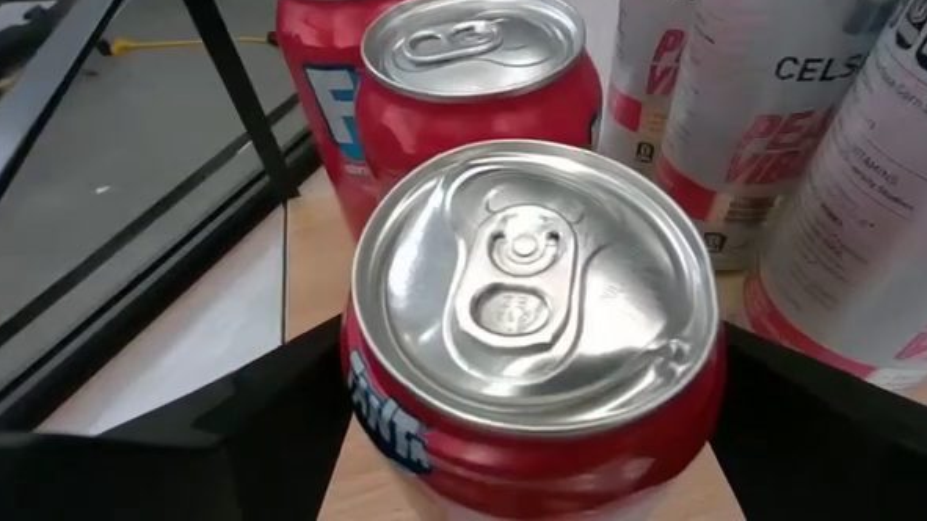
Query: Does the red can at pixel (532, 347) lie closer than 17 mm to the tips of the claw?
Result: no
